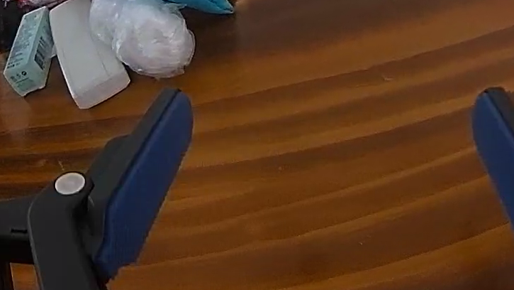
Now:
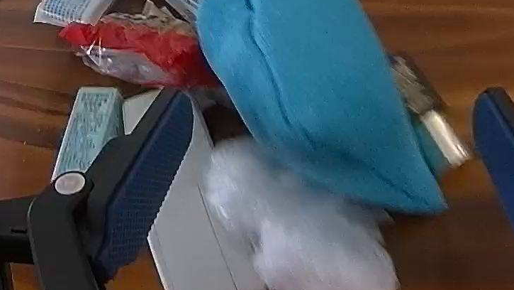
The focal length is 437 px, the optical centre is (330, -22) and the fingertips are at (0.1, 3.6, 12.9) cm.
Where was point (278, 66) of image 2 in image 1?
out of view
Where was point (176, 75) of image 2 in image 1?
out of view
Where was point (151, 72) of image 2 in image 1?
out of view
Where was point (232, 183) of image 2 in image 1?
[99, 7]
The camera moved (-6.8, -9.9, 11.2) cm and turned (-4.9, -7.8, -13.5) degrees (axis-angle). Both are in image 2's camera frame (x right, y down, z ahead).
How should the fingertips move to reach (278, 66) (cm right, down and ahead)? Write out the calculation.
In image 1: out of view, so can't triangulate
Depth by eye ≈ 12.2 cm
Right of the camera = (x - centre x) · depth / focal length = (278 - 330) · 12.2 / 437 = -1.5 cm
Down from the camera = (y - centre y) · depth / focal length = (66 - (-22)) · 12.2 / 437 = 2.5 cm
From the fingertips = (right, down, depth) - fingertips = (-1.5, 2.5, 12.2) - (0.1, 3.6, 12.9) = (-1.6, -1.1, -0.7) cm
Between the fingers? maybe
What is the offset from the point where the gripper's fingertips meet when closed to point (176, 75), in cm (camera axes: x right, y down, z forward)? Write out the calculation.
In image 1: out of view, so can't triangulate
Depth by eye ≈ 17.6 cm
Right of the camera ≈ -6.6 cm
Down from the camera ≈ 4.2 cm
From the fingertips = (right, down, depth) - fingertips = (-6.6, 4.2, 17.6) - (0.1, 3.6, 12.9) = (-6.7, 0.6, 4.7) cm
Between the fingers? no
